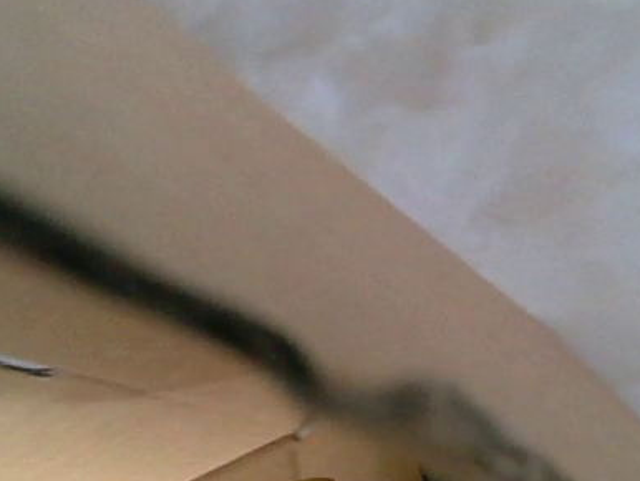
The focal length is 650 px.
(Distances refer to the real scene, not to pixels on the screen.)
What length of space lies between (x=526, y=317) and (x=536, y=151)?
0.035 metres

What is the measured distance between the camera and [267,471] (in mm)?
137

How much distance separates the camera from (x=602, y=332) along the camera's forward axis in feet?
0.340

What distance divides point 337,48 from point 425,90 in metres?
0.034

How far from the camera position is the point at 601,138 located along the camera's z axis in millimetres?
116

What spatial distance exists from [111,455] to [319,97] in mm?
95

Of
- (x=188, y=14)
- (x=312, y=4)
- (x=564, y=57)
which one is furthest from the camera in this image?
(x=188, y=14)

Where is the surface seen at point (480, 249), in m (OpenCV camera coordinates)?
(0.031, 0.002, 0.124)

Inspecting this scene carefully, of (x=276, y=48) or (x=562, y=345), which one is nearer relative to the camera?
(x=562, y=345)

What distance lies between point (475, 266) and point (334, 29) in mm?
82

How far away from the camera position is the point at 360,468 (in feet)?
0.404

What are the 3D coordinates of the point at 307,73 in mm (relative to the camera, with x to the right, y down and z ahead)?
(-3, -43, 173)

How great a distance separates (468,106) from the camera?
0.449ft

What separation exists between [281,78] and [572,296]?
0.103 m

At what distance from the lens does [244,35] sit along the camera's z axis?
19.6cm

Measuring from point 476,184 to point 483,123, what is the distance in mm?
14

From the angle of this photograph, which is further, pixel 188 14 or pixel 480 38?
pixel 188 14

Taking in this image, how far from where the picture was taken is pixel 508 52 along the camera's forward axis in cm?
13.5

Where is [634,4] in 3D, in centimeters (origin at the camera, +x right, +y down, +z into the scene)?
(6.0, -4.6, 12.1)

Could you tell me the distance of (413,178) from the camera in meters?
0.140

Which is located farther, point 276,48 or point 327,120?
point 276,48

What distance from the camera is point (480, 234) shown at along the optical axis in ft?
0.409

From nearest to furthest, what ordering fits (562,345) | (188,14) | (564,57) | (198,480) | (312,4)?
(562,345) < (564,57) < (198,480) < (312,4) < (188,14)
